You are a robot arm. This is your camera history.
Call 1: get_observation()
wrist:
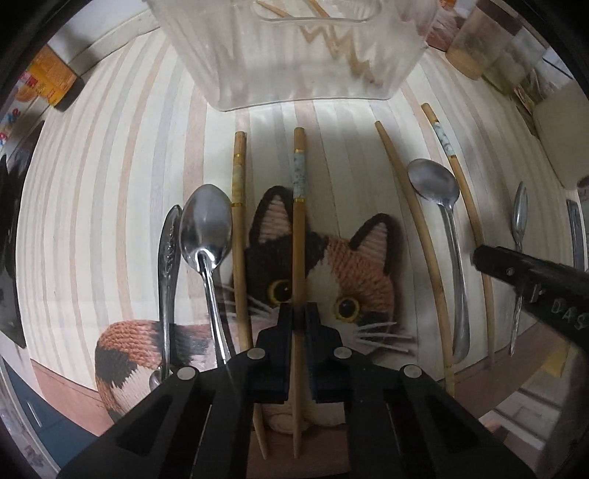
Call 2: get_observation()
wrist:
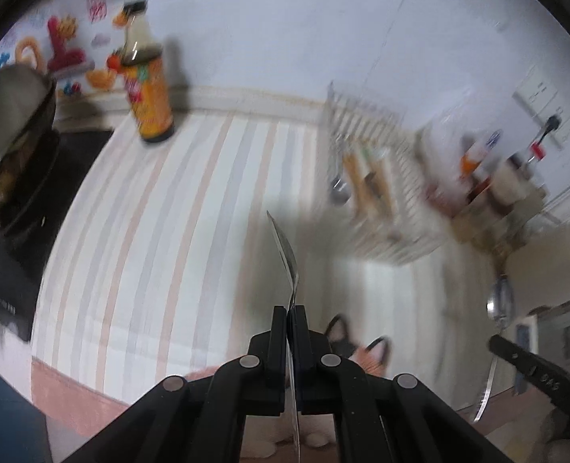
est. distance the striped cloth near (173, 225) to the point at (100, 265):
0.119 m
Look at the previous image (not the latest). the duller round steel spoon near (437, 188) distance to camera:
0.127 m
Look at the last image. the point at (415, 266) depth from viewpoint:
0.336 m
